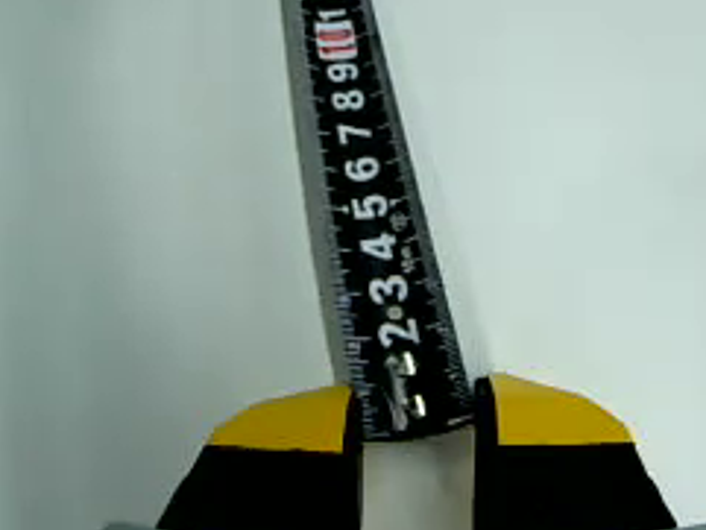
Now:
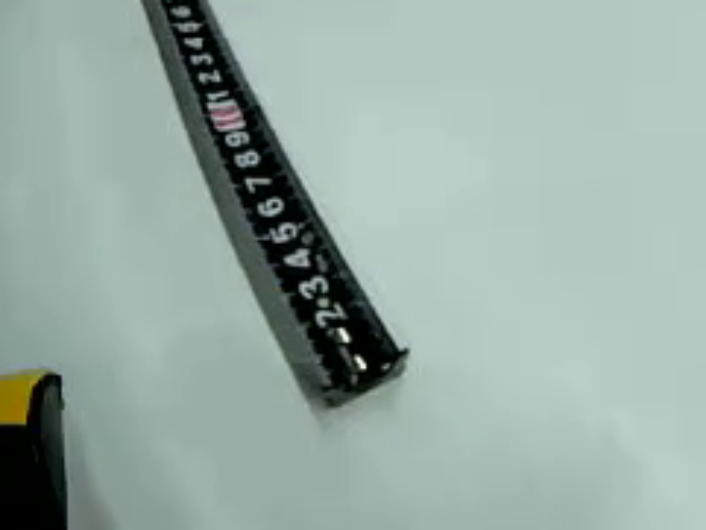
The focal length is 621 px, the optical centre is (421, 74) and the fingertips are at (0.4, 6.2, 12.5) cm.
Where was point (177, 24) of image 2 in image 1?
out of view
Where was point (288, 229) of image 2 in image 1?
[376, 204]
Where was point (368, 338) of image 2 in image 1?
[439, 377]
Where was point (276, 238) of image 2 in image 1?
[358, 212]
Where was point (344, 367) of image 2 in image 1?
[395, 407]
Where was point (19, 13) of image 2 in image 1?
out of view
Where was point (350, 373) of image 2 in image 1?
[401, 415]
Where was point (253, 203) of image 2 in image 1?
[340, 159]
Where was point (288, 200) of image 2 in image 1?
[386, 164]
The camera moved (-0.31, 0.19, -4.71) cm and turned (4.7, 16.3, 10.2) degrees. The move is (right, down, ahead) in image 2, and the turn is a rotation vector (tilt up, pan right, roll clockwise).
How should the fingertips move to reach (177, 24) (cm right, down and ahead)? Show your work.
Same point in image 1: out of view, so can't triangulate
Estimated depth ≈ 23.1 cm
Right of the camera ≈ -9.6 cm
Down from the camera ≈ -2.0 cm
Offset = (right, down, depth) − fingertips = (-9.6, -2.0, 23.1) − (0.4, 6.2, 12.5) = (-10.0, -8.2, 10.6) cm
Between the fingers? no
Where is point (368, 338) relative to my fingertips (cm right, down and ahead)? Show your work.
Same point in image 1: (439, 377)
Lens distortion: significant, but it mostly cancels in the depth
Corrected for the turn = (439, 377) rotated by (-4.7, -16.3, -10.2) degrees = (319, 458)
Shift in y = 458 − 338 = 120 px
Pixels from centre = 458 − 74 = 384 px
Depth = (focal length × move down − pixels from centre × move ahead) ÷ shift = (621 × 0.19 − 384 × (-4.71)) ÷ 120 = (117.99 − (-1808.64)) ÷ 120 = 1926.63 ÷ 120 = 16.1 cm
Right of the camera ≈ -1.5 cm
Down from the camera ≈ 7.3 cm
Offset = (right, down, depth) − fingertips = (-1.5, 7.3, 16.1) − (0.4, 6.2, 12.5) = (-1.9, 1.1, 3.6) cm
Between the fingers? no
